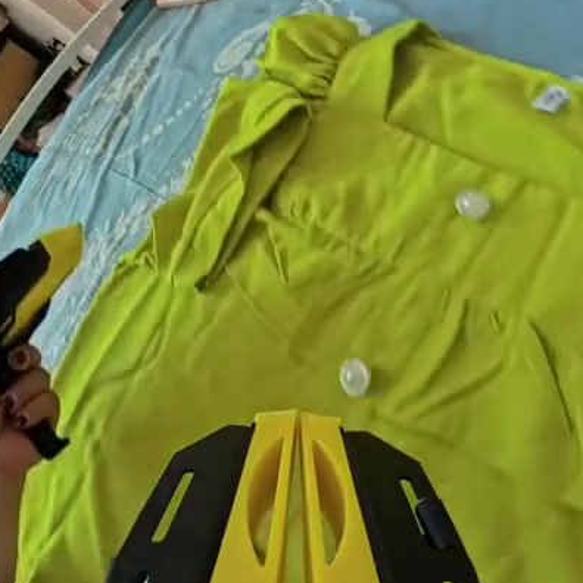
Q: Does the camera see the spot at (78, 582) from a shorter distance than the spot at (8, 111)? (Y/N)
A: Y
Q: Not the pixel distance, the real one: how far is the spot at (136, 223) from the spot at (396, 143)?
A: about 43.1 centimetres
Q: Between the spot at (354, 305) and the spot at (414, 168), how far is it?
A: about 16.1 centimetres
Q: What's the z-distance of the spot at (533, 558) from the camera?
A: about 21.4 centimetres
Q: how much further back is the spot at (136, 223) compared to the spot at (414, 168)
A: about 25.4 centimetres
